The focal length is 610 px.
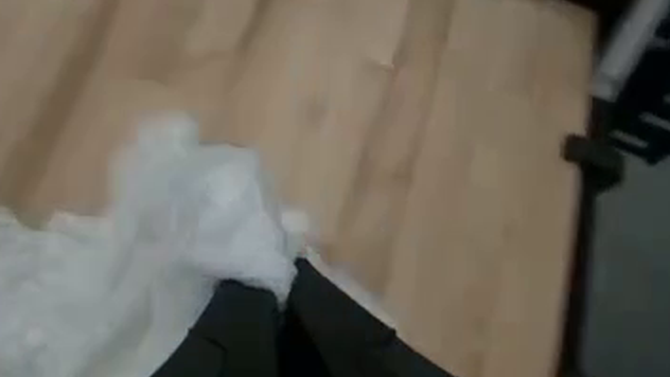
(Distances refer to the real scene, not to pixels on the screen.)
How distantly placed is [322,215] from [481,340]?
164 mm

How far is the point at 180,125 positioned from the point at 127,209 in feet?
0.291

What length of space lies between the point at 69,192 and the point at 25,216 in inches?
1.56

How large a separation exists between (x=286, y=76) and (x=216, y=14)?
94 mm

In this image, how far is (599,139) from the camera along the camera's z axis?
0.637 meters

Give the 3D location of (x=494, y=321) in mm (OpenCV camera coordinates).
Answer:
(129, 110, 536)

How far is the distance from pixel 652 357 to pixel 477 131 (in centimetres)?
122.9

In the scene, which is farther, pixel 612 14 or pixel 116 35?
pixel 612 14

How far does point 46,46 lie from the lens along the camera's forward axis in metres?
0.523

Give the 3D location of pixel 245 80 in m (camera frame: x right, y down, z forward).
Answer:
(-0.085, -0.100, 0.562)

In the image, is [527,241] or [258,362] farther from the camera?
[527,241]

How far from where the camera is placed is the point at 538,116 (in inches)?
24.87

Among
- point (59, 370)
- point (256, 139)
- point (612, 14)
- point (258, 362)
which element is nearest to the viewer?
point (258, 362)

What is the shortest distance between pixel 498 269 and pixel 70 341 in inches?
14.07

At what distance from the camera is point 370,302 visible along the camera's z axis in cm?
51.2

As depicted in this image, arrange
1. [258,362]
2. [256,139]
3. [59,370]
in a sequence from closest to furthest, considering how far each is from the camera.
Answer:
1. [258,362]
2. [59,370]
3. [256,139]

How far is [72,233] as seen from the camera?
18.27 inches

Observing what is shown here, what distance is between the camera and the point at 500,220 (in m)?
0.575

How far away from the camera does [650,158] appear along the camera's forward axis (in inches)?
34.66

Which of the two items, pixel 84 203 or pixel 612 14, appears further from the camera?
pixel 612 14

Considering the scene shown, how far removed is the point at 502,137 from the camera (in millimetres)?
611

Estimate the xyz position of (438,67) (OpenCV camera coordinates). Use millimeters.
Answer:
(98, -119, 625)

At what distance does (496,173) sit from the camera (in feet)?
1.949
